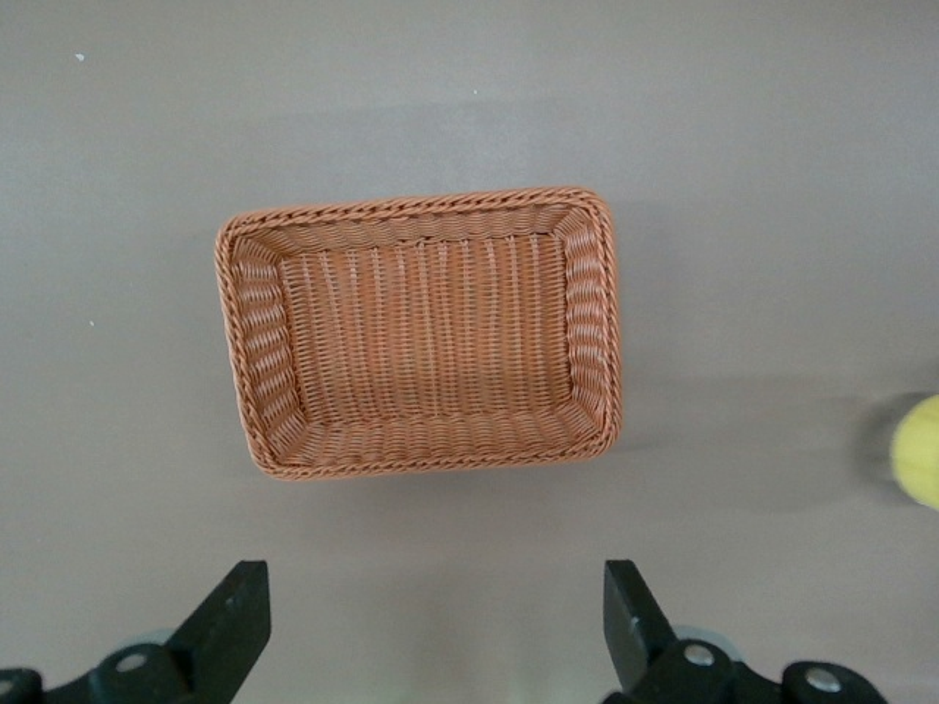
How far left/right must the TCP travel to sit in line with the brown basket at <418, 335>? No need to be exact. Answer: left: 0.04 metres
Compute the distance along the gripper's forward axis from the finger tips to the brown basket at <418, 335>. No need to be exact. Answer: about 0.39 metres
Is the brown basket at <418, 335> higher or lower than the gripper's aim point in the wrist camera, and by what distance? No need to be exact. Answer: up: 0.05 metres
